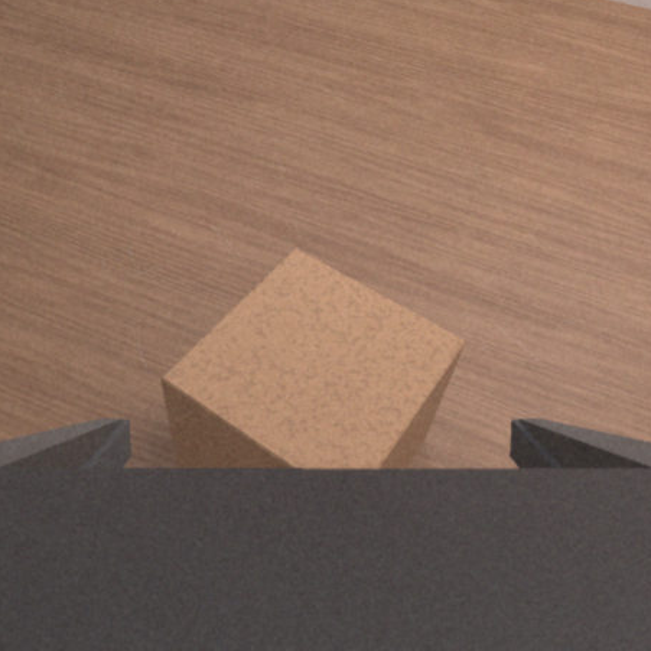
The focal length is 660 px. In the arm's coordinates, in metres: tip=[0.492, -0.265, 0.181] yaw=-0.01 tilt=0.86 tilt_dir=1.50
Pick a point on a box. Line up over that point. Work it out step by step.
Box: pixel (309, 377)
Where the gripper would land if it went straight down: (291, 609)
Offset right in the image ~ 0.002 m
Offset up in the image ~ 0.058 m
Image right, in the arm's axes = (cos(yaw), sin(yaw)) = (cos(-0.01), sin(-0.01)) = (1.000, -0.010)
Image up, in the arm's axes = (-sin(yaw), cos(yaw)) = (0.010, 1.000)
Move = offset right * image right + offset up * image up = 0.002 * (1.000, -0.010) + 0.058 * (0.010, 1.000) = (0.003, 0.058) m
Target = tip + move = (0.492, -0.265) + (0.003, 0.058) = (0.495, -0.207) m
Distance to move = sqrt(0.003**2 + 0.058**2) = 0.058 m
Lined up before the move (within 0.02 m)? 0.058 >= 0.02, so no
